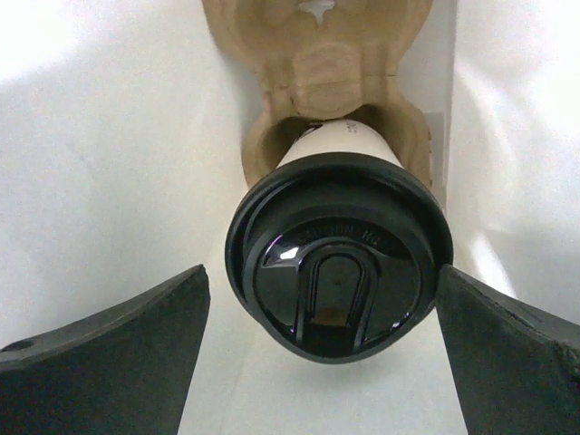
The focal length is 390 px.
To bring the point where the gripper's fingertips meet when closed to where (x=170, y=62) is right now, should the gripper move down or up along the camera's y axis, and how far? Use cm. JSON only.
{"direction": "up", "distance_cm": 11.1}

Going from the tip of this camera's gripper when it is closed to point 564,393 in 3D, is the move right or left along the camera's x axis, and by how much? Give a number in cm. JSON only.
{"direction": "right", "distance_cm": 3.6}

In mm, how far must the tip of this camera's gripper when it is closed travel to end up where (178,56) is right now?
165

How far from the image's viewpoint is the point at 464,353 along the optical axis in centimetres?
11.1

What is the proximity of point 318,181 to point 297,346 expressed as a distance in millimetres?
63

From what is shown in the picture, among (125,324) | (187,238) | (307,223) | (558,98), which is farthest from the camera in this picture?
(187,238)

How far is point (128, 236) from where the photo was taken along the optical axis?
286 mm

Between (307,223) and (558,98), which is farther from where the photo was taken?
(558,98)

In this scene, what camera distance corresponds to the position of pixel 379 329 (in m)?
0.144

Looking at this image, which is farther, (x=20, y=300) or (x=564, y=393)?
(x=20, y=300)

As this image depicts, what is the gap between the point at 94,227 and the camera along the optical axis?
281 mm

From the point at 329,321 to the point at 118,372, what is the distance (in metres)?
0.077

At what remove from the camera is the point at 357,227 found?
128 millimetres

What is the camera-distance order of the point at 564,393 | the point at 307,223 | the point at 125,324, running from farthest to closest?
the point at 307,223 > the point at 125,324 > the point at 564,393

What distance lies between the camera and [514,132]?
234mm

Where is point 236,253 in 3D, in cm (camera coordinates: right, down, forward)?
(-1.9, 1.3, 14.5)

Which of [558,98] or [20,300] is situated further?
[20,300]

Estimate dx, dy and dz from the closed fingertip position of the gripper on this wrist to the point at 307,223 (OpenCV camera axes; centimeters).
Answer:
(-0.6, -1.8, -2.1)

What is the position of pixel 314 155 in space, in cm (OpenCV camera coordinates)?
(0.9, -2.2, 13.8)

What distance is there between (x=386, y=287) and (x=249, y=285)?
0.158 feet

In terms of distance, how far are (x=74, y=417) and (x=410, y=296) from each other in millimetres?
105

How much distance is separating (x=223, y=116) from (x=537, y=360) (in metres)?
0.225

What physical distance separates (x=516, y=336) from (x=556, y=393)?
0.052 ft

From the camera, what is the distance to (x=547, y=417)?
69 millimetres

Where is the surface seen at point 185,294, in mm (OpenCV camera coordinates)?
(-32, 24, 124)

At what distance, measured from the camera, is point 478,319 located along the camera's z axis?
0.101 m

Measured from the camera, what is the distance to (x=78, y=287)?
0.972ft
